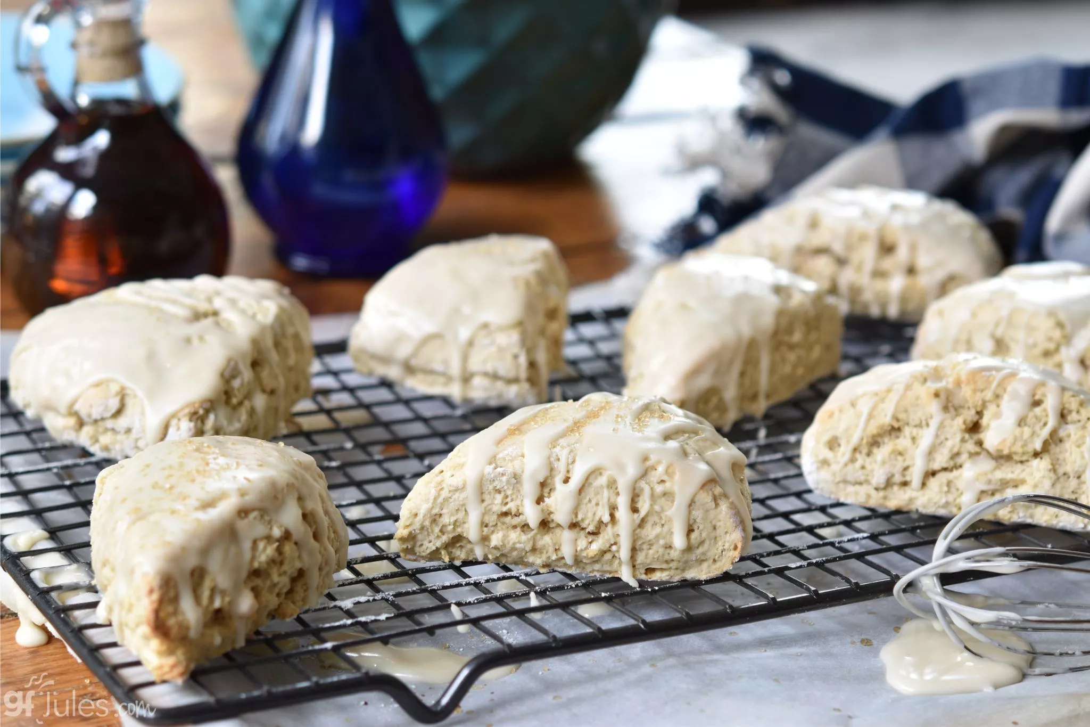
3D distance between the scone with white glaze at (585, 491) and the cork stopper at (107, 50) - 10.2 inches.
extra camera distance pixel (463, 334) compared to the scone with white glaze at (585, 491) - 4.4 inches.
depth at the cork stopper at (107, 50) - 28.8 inches.
